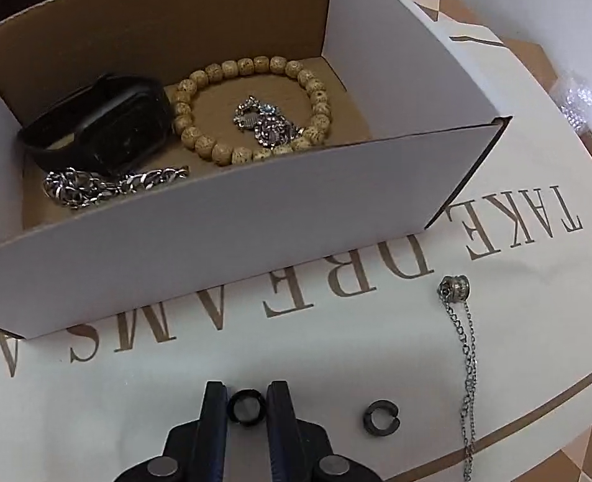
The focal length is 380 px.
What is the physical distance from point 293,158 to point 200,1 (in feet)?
0.397

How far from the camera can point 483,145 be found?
104 mm

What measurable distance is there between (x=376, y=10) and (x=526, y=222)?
12.1cm

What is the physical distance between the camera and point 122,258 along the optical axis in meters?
0.096

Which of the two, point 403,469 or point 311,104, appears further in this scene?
point 311,104

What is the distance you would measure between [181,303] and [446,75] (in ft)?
0.410

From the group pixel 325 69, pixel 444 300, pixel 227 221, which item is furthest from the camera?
pixel 325 69

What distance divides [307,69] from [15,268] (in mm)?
161

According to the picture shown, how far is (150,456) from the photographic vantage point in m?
0.111

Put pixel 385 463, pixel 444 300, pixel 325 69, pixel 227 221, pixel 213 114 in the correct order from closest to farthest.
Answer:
1. pixel 227 221
2. pixel 385 463
3. pixel 444 300
4. pixel 213 114
5. pixel 325 69

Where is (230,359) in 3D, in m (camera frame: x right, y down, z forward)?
(-0.023, 0.042, 0.129)

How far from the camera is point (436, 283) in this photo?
0.149 meters

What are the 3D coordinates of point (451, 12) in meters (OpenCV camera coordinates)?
(0.130, -0.186, 0.250)

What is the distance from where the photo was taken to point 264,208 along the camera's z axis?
0.322 ft

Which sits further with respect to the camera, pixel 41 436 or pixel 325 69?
pixel 325 69

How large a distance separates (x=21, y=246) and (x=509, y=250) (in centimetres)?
18.6

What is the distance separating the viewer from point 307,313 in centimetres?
13.9

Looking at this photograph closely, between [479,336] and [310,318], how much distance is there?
2.84 inches

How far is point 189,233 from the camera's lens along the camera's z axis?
0.318 feet

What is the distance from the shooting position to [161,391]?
12.1 cm

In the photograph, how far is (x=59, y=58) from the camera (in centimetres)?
13.8

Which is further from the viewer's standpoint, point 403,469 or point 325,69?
point 325,69

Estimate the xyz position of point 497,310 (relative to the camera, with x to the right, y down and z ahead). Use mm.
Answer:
(89, 27, 147)
